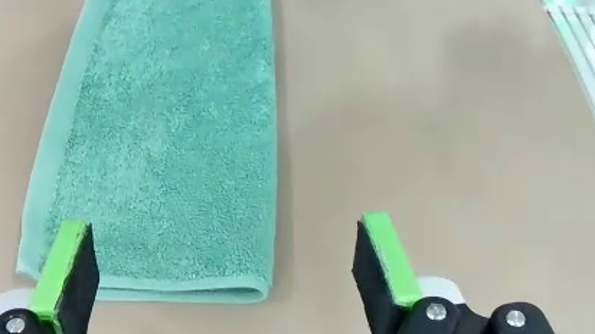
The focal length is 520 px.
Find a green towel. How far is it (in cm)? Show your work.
Position in the image: (157, 151)
Edges: (46, 122), (275, 126)
Span in pixels = sqrt((275 - 46)^2 + (126 - 122)^2) = 229 px
Real span ≈ 18.4 cm
Distance from the camera = focal length * real span / span in pixels = 520 * 18.4 / 229 = 41.8 cm
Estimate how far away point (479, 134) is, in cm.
39.8
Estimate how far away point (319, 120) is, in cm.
41.4
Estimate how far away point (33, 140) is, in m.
0.409
